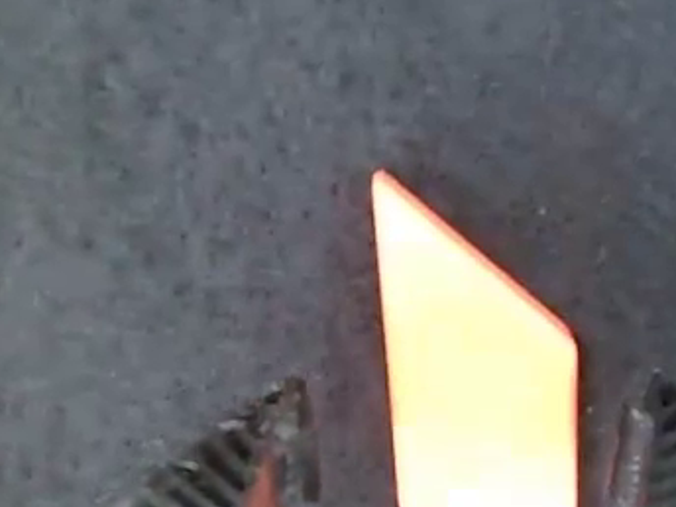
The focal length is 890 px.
Q1. What distance separates the spot at pixel (633, 122) from the camera?
[1] 11.5 centimeters
[2] 6.3 centimeters
A1. 1

Q2. Camera distance of the spot at pixel (572, 36)?
[1] 4.2 centimeters
[2] 2.6 centimeters
[3] 6.9 centimeters
[4] 11.2 centimeters
A2. 4

Q3. Measure the straight-line distance from the black table @ (54, 26) to the spot at pixel (307, 138).
[1] 6.3 centimeters
[2] 1.9 centimeters
[3] 3.4 centimeters
A3. 3

Q4. Based on this photo, what's the distance between the spot at pixel (431, 89) and the spot at pixel (633, 122)?
[1] 2.7 centimeters
[2] 4.1 centimeters
A4. 1

Q5. What distance is the black table @ (54, 26) from the camera at?
[1] 5.9 centimeters
[2] 11.5 centimeters
A5. 2

